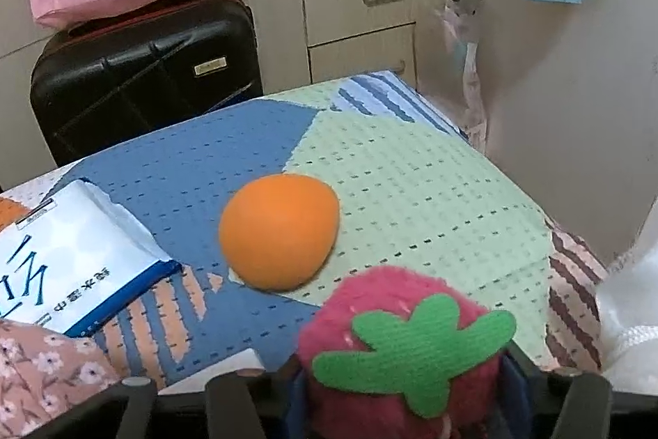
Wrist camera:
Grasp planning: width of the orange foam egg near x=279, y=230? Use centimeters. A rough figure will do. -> 4 cm, roughly.
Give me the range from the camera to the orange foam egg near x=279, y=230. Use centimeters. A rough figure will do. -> It's roughly 17 cm from the lens.
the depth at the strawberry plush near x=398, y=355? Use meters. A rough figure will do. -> It's roughly 0.12 m from the lens.
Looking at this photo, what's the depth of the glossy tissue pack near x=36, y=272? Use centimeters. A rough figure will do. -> The depth is 17 cm.
